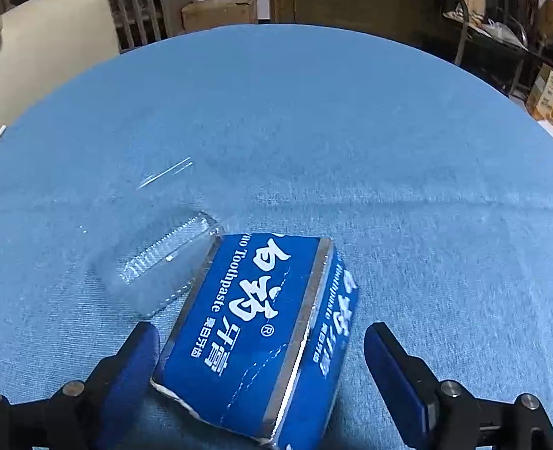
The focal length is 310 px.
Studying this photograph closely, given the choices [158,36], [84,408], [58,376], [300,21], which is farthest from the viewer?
[300,21]

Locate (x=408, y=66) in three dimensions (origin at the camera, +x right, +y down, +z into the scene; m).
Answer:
(0.185, -0.221, 0.357)

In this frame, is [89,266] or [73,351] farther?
[89,266]

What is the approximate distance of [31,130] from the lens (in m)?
0.291

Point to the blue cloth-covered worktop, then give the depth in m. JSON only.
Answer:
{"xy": [360, 152], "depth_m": 0.232}

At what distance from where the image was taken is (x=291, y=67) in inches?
13.09

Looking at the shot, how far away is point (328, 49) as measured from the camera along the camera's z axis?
37.7 centimetres

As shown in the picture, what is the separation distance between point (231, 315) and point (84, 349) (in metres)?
0.098

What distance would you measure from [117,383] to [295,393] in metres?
0.060

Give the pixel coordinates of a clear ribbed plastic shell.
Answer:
(156, 267)

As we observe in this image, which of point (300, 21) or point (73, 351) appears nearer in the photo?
point (73, 351)

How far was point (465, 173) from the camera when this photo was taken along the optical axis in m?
0.222

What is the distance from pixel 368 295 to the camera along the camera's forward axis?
159mm

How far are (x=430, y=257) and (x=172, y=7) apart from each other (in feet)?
6.480

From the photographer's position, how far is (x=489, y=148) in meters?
0.249

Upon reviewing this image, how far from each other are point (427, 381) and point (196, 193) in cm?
17.9

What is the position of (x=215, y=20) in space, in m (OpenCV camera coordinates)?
(-0.367, -1.320, 1.629)

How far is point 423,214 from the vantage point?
0.195 m

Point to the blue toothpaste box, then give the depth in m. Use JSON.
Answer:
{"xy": [256, 342], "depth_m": 0.107}

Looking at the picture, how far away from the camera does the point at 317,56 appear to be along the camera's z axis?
0.359m
